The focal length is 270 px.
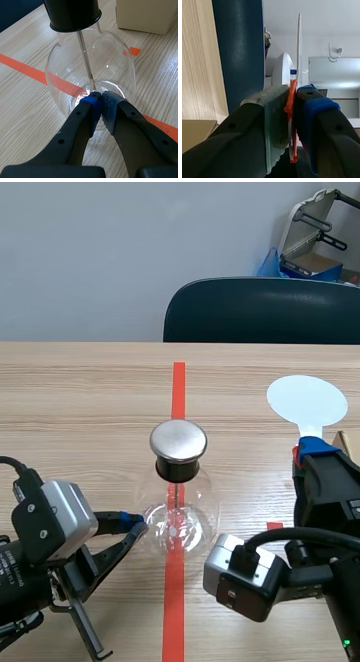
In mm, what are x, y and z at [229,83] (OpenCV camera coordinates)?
(-86, -13, 610)

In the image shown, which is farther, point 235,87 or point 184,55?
point 235,87

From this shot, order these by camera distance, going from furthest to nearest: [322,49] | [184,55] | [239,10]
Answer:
[322,49]
[239,10]
[184,55]

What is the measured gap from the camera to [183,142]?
0.668 feet

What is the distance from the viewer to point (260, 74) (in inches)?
25.76

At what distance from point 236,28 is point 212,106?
17.4cm

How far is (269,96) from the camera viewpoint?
11.3 centimetres

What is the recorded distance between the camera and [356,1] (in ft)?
6.701

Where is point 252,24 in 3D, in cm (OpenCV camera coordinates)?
(-3.8, -14.2, 60.9)

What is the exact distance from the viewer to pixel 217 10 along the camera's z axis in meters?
0.557

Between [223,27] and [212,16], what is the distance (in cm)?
6.2

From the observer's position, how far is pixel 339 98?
308.6cm

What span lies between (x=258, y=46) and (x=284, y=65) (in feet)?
5.923

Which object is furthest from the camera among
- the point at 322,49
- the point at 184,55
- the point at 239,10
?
the point at 322,49

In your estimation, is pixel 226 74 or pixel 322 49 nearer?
pixel 226 74

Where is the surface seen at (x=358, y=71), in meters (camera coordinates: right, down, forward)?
(0.954, -0.196, 2.885)

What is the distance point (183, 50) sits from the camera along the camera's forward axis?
0.402 m

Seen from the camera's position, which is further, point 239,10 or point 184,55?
point 239,10

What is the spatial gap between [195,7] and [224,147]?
398mm

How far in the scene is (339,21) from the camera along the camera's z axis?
2457mm

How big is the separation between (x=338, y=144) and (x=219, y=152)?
3.4 centimetres

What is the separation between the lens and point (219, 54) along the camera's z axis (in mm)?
551

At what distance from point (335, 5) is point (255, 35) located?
1705 millimetres
